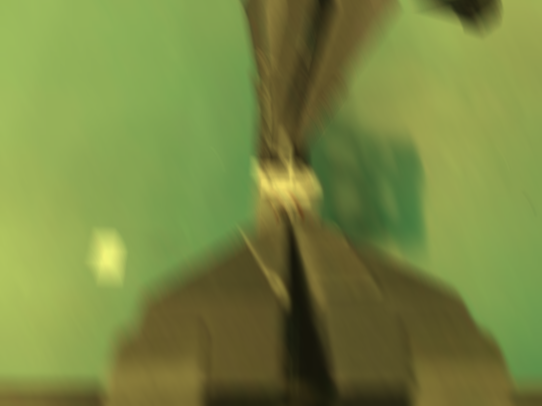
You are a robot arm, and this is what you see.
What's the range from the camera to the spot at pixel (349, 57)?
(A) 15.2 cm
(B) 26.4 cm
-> (A)
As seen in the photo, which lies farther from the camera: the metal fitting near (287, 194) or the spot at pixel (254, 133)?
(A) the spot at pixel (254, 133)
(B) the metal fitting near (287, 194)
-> (A)
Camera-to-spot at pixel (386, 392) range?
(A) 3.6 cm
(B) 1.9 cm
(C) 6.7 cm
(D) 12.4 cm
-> (C)
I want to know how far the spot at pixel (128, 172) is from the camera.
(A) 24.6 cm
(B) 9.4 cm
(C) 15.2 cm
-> (A)
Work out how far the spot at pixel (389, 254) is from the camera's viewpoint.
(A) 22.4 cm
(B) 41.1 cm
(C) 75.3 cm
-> (A)
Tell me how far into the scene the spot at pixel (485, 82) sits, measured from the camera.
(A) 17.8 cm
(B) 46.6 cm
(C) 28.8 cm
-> (C)
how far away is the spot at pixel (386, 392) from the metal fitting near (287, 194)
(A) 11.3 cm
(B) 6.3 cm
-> (A)
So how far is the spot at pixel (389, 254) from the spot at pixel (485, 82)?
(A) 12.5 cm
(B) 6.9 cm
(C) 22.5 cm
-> (A)
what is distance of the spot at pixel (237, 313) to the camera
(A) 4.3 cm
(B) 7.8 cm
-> (B)
